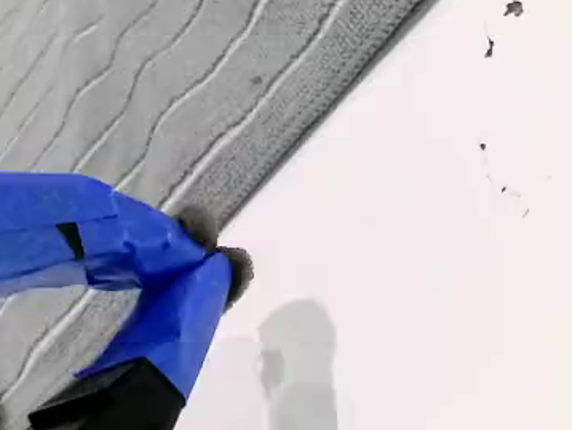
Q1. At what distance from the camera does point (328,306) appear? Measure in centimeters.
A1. 15 cm

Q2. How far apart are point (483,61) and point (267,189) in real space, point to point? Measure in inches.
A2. 2 in

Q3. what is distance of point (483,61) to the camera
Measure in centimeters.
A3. 14 cm

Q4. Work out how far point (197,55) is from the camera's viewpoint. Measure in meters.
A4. 0.19 m

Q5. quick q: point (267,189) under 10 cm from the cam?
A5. no

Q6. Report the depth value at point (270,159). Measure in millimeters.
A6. 170 mm

